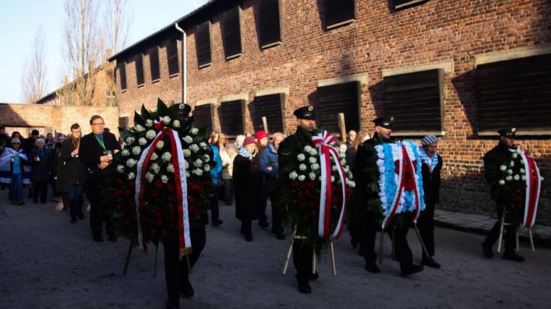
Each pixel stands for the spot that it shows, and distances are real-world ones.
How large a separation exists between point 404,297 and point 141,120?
11.0ft

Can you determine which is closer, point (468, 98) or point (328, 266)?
point (328, 266)

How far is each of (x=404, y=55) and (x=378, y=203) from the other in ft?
23.1

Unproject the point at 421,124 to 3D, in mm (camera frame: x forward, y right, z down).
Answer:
(11641, 3578, -746)

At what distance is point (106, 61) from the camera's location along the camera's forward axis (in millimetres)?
34281

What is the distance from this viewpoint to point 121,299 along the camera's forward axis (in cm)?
499

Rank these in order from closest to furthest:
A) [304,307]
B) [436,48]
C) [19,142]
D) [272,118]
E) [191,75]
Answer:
[304,307], [436,48], [19,142], [272,118], [191,75]

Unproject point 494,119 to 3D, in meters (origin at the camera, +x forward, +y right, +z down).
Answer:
(10.09, 4.65, -0.75)

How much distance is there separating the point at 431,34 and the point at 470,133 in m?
2.58

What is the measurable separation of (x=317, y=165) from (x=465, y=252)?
3.41 metres

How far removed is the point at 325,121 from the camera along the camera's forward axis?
47.6ft

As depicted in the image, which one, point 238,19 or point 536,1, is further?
point 238,19

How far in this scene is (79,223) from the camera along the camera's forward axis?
9.66m

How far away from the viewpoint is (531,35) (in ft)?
31.1

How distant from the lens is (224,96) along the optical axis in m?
20.1

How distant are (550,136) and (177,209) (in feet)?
25.8

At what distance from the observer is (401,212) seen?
600 cm

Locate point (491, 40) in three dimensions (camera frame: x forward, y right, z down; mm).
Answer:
(10172, 4616, -2452)

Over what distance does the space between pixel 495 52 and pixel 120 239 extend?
27.5 feet

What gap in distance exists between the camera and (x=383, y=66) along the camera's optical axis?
41.3 feet

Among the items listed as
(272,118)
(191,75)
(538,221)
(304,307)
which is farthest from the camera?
(191,75)

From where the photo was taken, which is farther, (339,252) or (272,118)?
(272,118)

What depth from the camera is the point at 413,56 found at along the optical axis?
11.8 m
